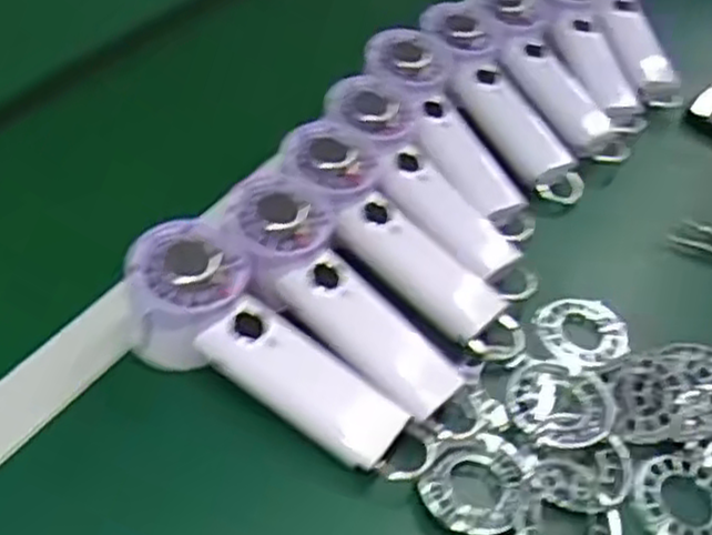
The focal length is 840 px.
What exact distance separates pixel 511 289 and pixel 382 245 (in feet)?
0.313

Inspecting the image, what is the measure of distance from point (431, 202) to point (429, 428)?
175mm

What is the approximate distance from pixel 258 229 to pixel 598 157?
32.4cm

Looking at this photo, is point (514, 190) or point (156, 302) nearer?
point (156, 302)

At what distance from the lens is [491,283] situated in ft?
1.818

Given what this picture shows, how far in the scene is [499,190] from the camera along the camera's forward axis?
0.599 meters

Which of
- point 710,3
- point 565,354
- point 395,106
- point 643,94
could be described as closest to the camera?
point 565,354

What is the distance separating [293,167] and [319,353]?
0.130 metres

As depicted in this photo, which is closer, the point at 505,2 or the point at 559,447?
the point at 559,447

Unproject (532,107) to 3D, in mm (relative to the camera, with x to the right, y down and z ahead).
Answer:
(145, -132, 679)

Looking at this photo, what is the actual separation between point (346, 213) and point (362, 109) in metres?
0.101

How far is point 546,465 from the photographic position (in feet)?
1.495

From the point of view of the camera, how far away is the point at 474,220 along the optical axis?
575 millimetres

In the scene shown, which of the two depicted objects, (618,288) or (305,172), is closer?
(305,172)

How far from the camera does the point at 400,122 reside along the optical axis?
596 mm

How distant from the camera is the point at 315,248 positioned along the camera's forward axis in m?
0.506

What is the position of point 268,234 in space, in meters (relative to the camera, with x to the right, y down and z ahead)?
(-0.051, -0.019, 0.488)

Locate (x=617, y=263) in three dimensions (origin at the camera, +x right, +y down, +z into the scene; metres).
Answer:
(0.194, -0.003, 0.617)

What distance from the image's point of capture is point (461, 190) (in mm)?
597

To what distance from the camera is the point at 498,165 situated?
624mm

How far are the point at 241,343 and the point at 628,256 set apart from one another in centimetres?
31.6

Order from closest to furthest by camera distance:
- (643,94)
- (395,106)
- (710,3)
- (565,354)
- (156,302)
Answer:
(156,302) → (565,354) → (395,106) → (643,94) → (710,3)

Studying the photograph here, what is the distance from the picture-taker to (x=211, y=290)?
1.520 ft
